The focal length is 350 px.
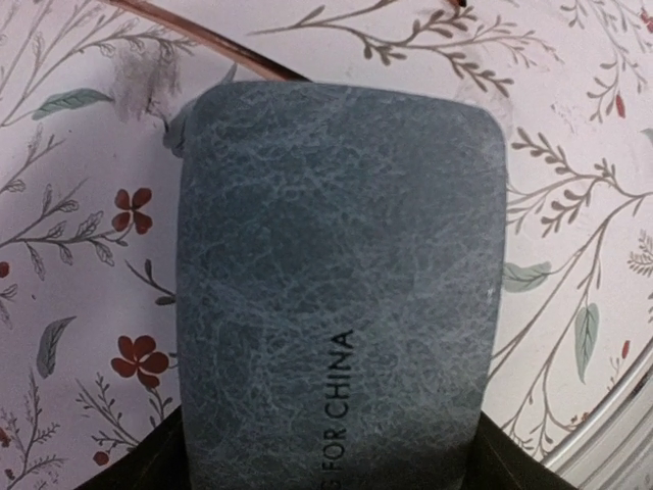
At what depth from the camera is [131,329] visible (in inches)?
3.64

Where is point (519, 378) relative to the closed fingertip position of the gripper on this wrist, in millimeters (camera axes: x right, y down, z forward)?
(69, -3, 9)

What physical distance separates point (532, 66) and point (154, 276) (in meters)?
0.14

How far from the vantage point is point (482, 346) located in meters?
0.06

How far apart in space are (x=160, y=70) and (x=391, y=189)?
8.0 cm

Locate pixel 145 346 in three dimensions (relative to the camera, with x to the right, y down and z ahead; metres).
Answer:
(-0.054, 0.032, 0.093)

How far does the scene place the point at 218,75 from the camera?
0.298ft

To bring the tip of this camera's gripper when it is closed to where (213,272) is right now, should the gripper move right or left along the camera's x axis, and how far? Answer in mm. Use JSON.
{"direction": "left", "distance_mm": 20}

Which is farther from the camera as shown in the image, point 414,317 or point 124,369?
point 124,369

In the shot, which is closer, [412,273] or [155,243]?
[412,273]

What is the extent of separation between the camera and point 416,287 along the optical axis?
60 mm

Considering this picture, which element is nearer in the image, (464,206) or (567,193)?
(464,206)

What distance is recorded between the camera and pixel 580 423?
10.7cm

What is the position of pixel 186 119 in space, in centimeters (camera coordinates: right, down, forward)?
(-4.0, -3.5, 9.1)

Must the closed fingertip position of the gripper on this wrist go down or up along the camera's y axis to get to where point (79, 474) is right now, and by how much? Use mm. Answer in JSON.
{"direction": "down", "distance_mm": 42}

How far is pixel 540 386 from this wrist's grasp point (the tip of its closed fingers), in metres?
0.08

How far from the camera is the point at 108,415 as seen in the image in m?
0.09

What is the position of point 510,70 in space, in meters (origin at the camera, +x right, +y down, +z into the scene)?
(0.063, -0.057, 0.097)

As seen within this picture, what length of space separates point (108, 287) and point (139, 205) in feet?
0.09

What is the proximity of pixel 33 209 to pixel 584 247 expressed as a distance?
19.3 centimetres

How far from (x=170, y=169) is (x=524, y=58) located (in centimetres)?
12.3

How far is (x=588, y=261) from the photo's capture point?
10.2 cm

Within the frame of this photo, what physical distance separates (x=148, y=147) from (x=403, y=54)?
8.1 cm

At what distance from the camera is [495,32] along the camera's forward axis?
9.6cm

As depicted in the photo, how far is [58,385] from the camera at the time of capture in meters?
0.09
